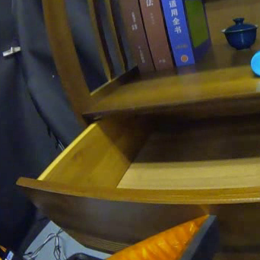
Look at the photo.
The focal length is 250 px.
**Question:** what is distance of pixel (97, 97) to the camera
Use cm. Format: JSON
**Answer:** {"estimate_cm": 38.9}

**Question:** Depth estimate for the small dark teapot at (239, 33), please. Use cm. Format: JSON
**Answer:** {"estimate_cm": 40.2}

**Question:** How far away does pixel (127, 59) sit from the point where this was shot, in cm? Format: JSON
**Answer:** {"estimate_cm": 47.1}

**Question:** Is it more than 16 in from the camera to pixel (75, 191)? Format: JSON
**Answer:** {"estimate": false}

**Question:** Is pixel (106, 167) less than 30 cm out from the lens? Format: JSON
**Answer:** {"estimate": false}

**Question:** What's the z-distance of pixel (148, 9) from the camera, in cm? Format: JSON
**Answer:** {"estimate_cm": 41.3}

